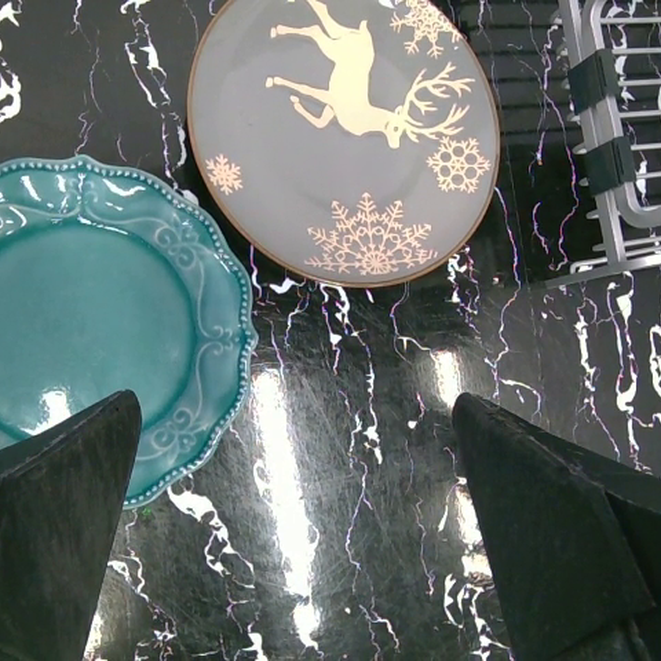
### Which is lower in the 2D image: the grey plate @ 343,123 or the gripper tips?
the gripper tips

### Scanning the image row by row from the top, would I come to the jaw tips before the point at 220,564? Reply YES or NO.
YES

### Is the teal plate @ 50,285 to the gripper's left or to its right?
left

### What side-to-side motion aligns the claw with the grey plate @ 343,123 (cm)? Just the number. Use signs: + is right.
+2.4

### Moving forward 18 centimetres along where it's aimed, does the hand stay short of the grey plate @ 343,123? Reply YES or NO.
YES

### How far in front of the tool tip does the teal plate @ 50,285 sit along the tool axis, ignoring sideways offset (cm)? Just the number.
14.3

